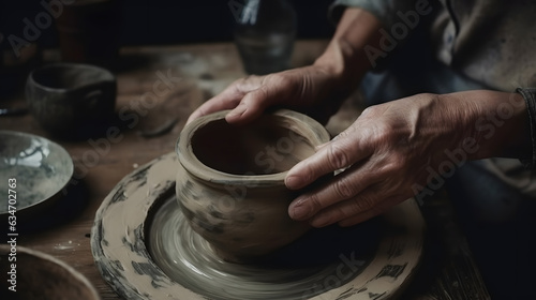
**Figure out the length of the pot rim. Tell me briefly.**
I'd guess 15.7 cm.

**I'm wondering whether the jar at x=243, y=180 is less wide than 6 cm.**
No

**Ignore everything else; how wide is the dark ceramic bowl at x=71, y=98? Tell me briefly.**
Just about 11.5 cm.

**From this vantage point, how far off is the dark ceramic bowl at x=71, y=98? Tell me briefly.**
That's 124.2 cm.

